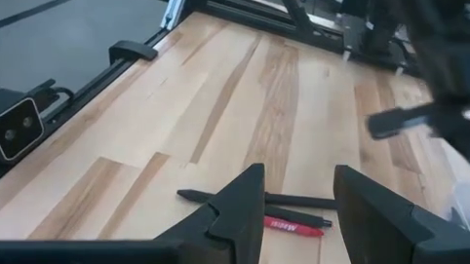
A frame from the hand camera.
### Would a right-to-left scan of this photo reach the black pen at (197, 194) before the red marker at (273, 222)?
no

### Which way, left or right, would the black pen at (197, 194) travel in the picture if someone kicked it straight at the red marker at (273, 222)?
right

